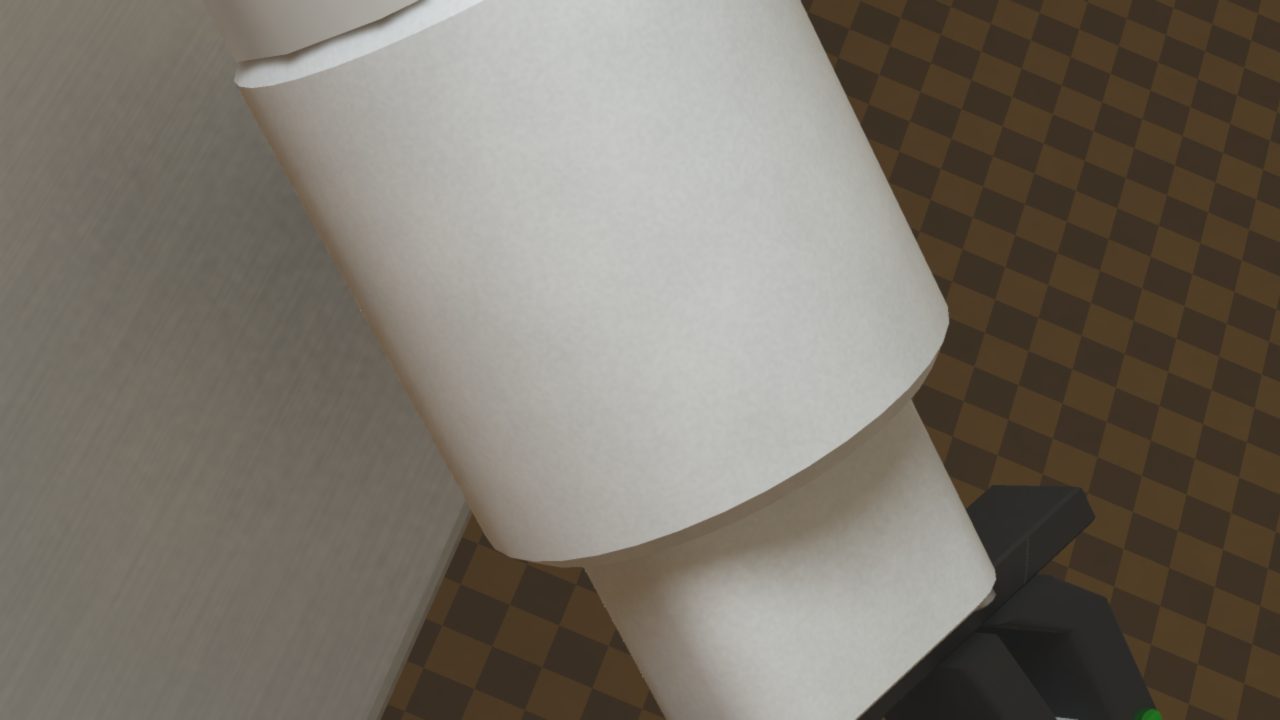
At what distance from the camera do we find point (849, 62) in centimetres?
199.3

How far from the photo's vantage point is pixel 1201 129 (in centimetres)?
204.2

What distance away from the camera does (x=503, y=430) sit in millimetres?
352

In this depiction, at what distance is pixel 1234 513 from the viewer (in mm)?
1838

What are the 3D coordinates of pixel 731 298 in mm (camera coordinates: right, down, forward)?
(11, -7, 342)

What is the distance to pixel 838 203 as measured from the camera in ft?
1.153

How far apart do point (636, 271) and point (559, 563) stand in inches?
1.73

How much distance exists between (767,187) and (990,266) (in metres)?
1.585

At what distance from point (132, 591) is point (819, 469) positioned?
1.158 feet

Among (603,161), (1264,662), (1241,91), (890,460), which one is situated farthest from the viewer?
(1241,91)

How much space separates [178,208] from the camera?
0.743m

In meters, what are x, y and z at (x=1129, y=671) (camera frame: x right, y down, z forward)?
(0.069, 0.044, 0.406)

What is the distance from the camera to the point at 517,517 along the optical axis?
1.181 feet

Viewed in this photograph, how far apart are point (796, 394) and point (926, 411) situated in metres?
1.487

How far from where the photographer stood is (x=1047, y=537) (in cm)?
40.3

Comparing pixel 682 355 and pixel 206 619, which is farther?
pixel 206 619

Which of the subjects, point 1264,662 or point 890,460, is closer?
point 890,460

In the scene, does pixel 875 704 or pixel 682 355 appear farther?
pixel 875 704

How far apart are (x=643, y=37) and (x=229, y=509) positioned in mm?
380

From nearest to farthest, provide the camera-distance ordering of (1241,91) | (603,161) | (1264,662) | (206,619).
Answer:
(603,161)
(206,619)
(1264,662)
(1241,91)

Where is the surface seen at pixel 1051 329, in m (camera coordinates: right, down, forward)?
(0.271, -0.020, 1.893)

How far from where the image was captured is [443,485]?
0.712m

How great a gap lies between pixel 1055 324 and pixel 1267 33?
36.5cm
